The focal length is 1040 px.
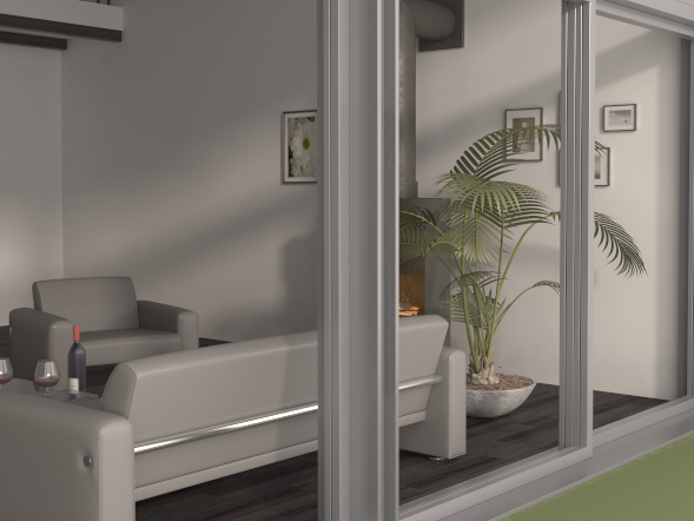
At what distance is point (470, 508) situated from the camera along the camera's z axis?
418cm

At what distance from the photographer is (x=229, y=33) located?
28.9 feet

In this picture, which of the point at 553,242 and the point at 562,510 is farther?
the point at 553,242

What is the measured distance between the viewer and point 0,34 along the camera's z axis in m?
9.81

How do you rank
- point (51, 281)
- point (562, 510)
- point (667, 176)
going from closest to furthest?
point (562, 510) < point (667, 176) < point (51, 281)

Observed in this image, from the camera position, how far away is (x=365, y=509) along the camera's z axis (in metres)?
3.71

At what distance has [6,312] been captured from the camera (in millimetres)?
10124

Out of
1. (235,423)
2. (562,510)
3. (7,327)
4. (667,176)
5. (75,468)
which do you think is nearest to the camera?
(75,468)

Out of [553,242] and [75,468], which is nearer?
[75,468]

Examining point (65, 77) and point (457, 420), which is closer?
point (457, 420)

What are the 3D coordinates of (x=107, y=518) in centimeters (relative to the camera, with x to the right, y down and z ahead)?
(-78, 84, 345)

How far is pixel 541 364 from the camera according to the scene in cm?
698

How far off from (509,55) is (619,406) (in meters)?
2.44

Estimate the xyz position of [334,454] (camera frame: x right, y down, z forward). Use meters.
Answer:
(-0.05, 0.69, 3.72)

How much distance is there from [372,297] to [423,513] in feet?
2.98

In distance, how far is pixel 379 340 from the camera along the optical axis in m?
3.64

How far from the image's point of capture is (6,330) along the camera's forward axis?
9.76 metres

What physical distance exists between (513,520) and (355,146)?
1.61 m

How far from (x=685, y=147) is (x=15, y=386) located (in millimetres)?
3960

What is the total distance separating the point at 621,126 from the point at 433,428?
2.60 m

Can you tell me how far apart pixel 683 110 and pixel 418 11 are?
189 centimetres

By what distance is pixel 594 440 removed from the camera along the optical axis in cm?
514

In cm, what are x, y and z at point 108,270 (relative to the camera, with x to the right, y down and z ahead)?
(-228, 9, 1007)
